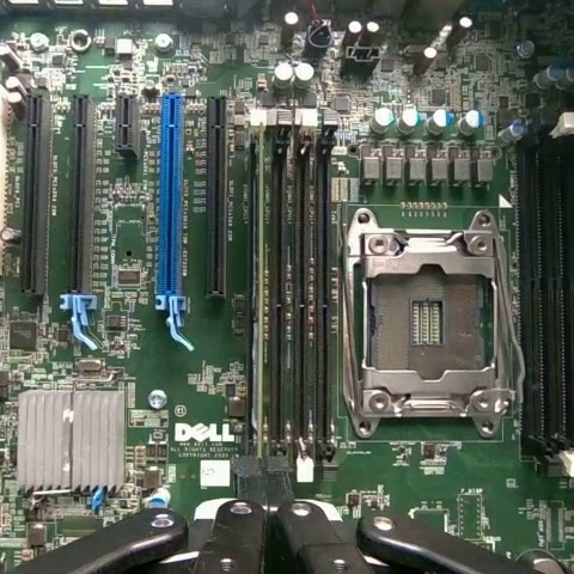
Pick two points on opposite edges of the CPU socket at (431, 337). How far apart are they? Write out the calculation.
Physical size ≈ 8.3 cm
Opposite edges: (431, 231), (431, 416)
Size in the image = 416 − 231 = 185 px
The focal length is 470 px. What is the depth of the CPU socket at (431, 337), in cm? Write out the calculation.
Distance = focal length × physical size / size in the image = 470 × 8.3 / 185 = 21.1 cm
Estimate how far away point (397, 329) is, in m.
0.213
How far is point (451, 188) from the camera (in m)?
0.219
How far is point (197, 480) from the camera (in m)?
0.211
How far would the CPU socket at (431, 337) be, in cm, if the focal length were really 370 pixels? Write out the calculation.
Distance = focal length × physical size / size in the image = 370 × 8.3 / 185 = 16.6 cm
